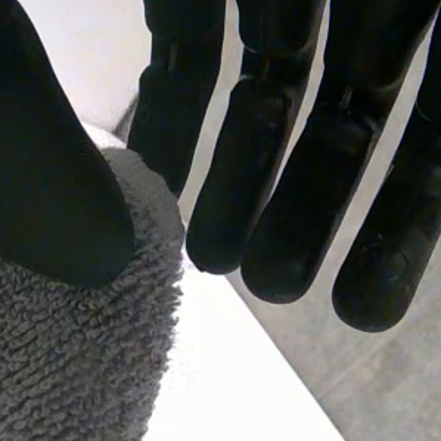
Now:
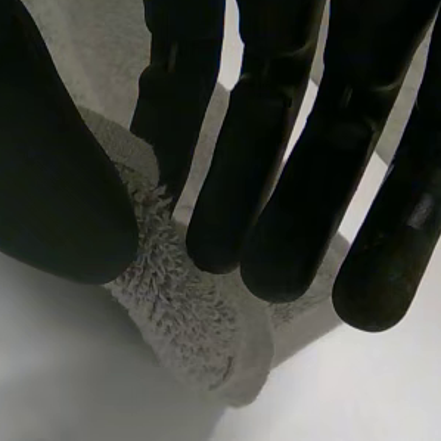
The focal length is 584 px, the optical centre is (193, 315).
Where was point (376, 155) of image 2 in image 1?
out of view
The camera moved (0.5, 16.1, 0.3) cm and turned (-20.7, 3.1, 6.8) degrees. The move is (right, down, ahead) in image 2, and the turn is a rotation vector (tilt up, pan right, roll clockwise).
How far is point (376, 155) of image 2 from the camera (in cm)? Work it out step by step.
Same point in image 1: out of view, so can't triangulate
Depth by eye ≈ 65.8 cm
